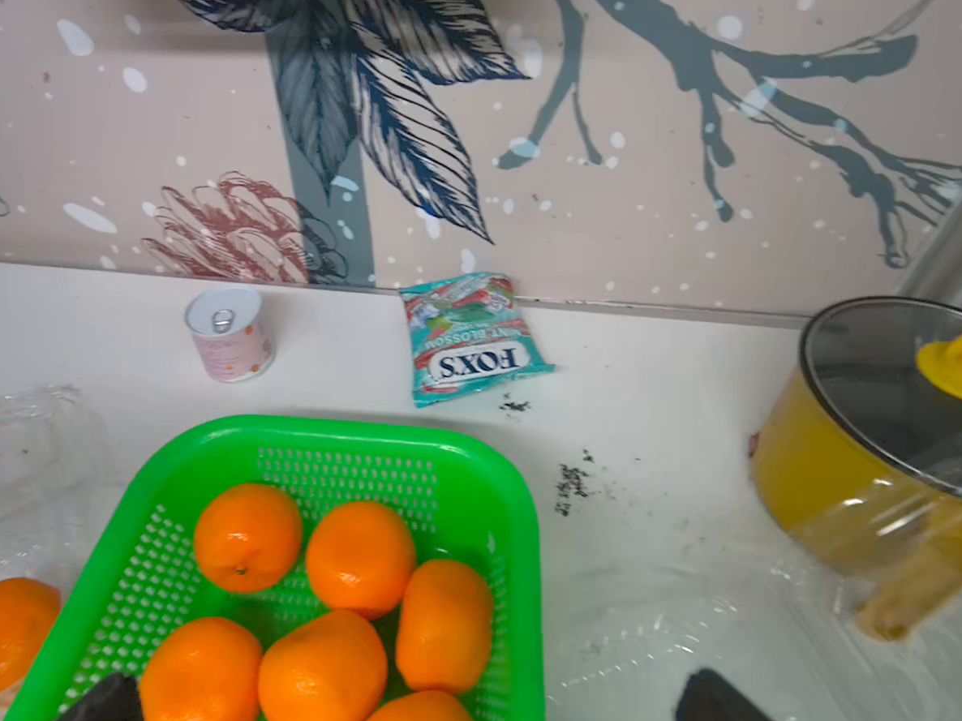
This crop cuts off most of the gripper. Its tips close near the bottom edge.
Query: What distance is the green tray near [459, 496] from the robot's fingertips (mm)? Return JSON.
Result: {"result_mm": 293}
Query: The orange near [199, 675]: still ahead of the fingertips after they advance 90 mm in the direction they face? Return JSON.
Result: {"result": true}
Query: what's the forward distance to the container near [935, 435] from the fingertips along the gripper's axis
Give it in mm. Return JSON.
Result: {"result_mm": 217}
